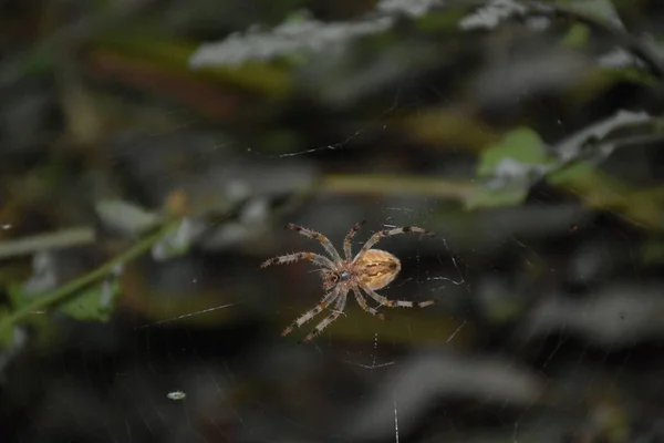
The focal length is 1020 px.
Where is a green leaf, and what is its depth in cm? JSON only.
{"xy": [514, 151], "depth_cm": 24.7}
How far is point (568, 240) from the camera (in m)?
0.29
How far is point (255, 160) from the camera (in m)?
0.32
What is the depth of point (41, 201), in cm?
30.9
